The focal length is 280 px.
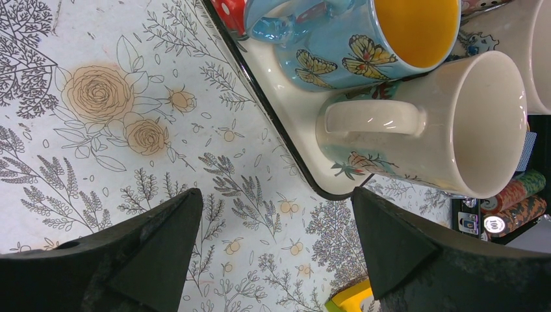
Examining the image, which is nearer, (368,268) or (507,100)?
(368,268)

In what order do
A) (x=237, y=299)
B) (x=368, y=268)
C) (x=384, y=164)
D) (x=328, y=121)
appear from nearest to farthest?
1. (x=368, y=268)
2. (x=328, y=121)
3. (x=384, y=164)
4. (x=237, y=299)

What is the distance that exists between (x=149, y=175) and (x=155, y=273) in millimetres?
136

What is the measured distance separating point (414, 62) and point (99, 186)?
23.7cm

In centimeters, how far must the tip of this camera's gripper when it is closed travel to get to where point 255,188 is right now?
11.1

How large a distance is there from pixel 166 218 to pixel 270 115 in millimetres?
156

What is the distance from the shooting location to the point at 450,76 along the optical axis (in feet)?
0.536

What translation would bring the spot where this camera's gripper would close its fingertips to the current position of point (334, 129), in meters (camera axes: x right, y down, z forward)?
(0.036, -0.037, 0.027)

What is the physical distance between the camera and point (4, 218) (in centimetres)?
17.7

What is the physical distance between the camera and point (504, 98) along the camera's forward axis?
0.633 ft

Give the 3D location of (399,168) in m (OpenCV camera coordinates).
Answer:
(0.087, 0.007, 0.199)

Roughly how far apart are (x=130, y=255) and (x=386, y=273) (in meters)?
0.086

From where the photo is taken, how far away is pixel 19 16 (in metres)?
0.171

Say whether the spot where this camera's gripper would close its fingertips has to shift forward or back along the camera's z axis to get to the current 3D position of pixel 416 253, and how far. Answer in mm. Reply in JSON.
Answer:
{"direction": "back", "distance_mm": 69}

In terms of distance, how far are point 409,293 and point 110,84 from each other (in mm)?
215

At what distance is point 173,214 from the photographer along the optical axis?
4.28 inches

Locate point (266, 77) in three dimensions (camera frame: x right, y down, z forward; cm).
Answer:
(-1.1, -7.2, 24.8)

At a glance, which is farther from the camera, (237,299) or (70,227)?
(237,299)

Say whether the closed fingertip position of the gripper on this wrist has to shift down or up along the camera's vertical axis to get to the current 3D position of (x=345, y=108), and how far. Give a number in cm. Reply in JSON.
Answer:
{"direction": "up", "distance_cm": 4.8}

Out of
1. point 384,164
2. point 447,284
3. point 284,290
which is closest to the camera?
point 447,284

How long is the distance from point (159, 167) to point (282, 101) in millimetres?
120

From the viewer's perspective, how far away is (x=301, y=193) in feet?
0.925

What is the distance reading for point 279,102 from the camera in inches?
10.09

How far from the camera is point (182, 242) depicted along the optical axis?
120mm

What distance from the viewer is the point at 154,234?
93 millimetres

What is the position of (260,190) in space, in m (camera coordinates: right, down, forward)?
(-0.016, 0.029, 0.261)

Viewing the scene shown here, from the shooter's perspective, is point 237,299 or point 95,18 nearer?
point 95,18
